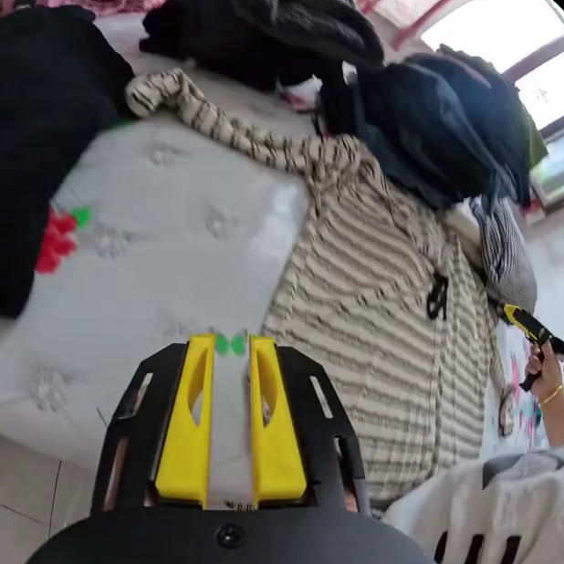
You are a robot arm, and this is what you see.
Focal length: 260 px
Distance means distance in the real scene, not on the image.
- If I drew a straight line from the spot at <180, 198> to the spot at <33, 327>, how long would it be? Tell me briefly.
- Around 0.194 meters, point to point.
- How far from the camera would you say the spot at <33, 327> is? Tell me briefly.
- I'd say 0.140 meters.
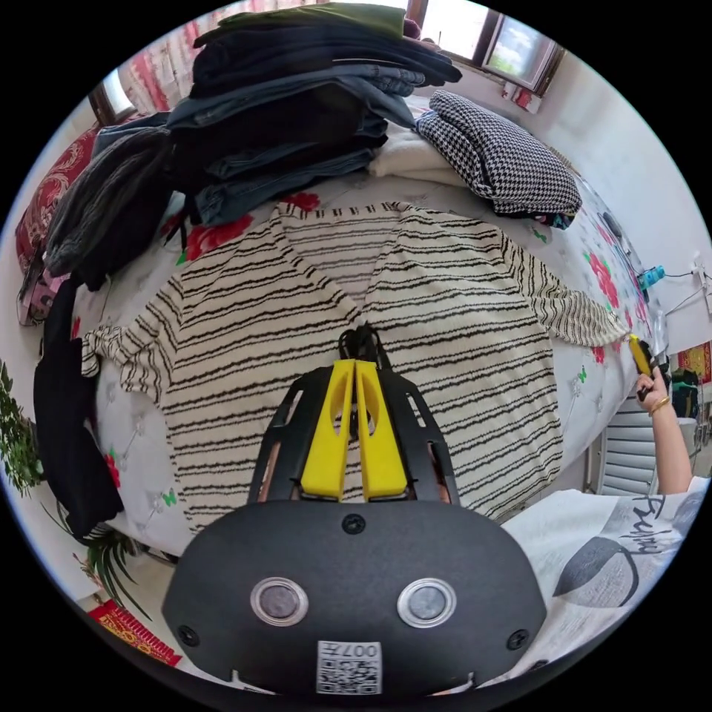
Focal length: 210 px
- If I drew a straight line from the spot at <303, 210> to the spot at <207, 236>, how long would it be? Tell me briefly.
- Around 0.188 meters, point to point.
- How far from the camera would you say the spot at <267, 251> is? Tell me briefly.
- I'd say 0.275 meters.
